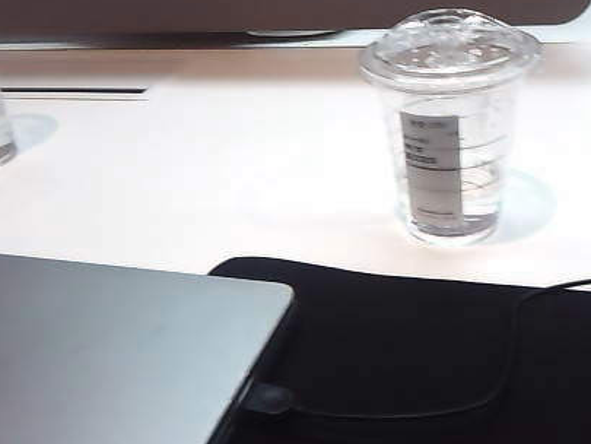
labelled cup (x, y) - [450, 123]
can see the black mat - Yes
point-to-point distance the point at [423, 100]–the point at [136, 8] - 51.0 cm
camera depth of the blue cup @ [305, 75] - Blue cup not visible
